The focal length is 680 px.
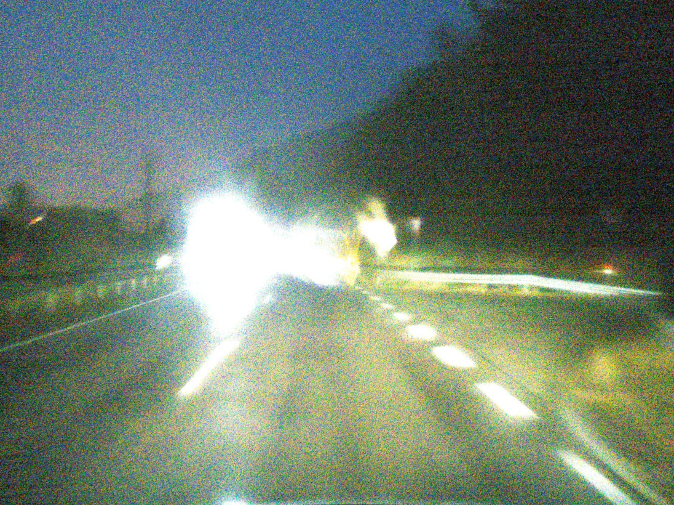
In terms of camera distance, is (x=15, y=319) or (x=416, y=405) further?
(x=15, y=319)

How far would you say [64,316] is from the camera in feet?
50.3

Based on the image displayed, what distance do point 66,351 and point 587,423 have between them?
7739 mm

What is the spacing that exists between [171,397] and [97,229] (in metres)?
15.8

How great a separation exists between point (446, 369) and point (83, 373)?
4.61 meters

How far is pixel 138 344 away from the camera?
11.5 meters

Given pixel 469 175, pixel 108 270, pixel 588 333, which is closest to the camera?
pixel 588 333

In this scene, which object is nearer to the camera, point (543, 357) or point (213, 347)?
point (543, 357)

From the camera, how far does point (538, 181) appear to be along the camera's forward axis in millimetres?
31949

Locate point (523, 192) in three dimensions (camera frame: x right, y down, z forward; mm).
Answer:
(8353, -2553, 30304)

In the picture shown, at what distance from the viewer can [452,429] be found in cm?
600

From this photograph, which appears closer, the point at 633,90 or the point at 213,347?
the point at 633,90

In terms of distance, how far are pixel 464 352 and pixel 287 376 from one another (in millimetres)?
3114

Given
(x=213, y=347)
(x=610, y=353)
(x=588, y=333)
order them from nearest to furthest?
(x=610, y=353) < (x=213, y=347) < (x=588, y=333)

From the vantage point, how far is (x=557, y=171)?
32112mm

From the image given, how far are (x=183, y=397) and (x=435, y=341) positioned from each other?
18.0ft

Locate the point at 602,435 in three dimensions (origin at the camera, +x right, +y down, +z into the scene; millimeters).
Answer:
(2109, 1388, 5367)

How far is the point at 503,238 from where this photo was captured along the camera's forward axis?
106 ft

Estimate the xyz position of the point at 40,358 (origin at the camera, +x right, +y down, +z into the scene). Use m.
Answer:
(-4.23, 1.44, 9.81)

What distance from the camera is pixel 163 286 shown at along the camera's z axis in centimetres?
2925

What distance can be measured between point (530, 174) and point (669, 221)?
7.76 metres

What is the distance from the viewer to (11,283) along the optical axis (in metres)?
15.9

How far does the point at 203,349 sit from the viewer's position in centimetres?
1050
